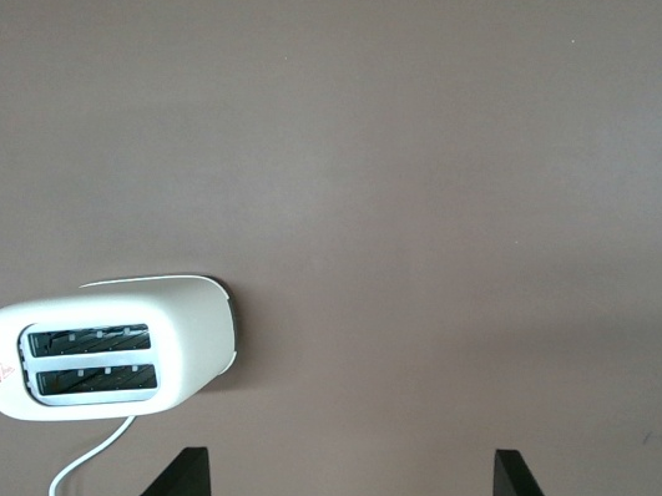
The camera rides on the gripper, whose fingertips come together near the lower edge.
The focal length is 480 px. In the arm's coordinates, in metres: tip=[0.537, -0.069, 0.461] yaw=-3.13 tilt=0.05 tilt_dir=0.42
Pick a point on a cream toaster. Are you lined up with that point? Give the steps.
Cream toaster: at (110, 345)
Spot straight below the gripper: (391, 304)
Error right in the image ≈ -0.292 m
Error up in the image ≈ -0.022 m
Image right, in the arm's axes = (cos(yaw), sin(yaw)) = (cos(-3.13), sin(-3.13)) = (-1.000, -0.012)
Image up, in the arm's axes = (-sin(yaw), cos(yaw)) = (0.012, -1.000)
Move = error right × image right + error up × image up = -0.292 × (-1.000, -0.012) + (-0.022) × (0.012, -1.000) = (0.292, 0.026) m
Goal = tip + move = (0.537, -0.069) + (0.292, 0.026) = (0.829, -0.043) m
Distance to move = √(0.292² + 0.026²) = 0.293 m
Lined up (within 0.02 m)? 0.293 ≥ 0.02, so no
